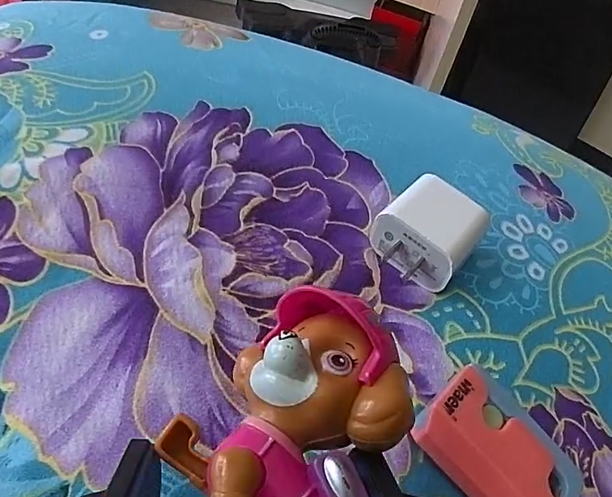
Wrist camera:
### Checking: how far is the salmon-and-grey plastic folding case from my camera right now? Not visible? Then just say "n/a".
146 mm

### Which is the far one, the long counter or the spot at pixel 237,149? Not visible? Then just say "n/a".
n/a

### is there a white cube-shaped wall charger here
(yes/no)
yes

